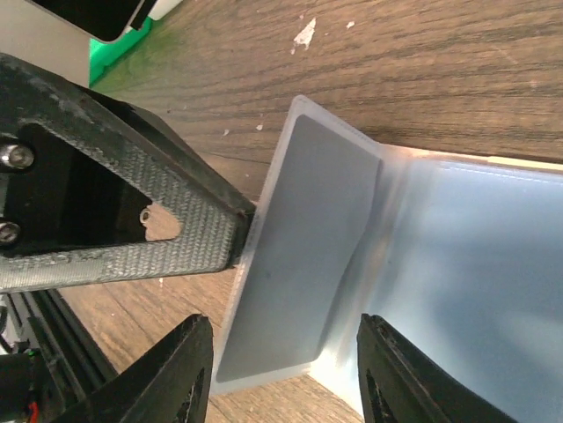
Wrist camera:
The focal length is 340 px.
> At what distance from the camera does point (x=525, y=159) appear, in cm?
11.4 centimetres
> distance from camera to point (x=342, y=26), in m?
0.179 metres
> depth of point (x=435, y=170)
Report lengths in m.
0.128 metres
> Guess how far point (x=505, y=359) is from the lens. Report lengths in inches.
4.1 inches
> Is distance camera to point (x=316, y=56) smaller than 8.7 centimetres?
no
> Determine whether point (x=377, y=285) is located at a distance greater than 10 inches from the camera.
no
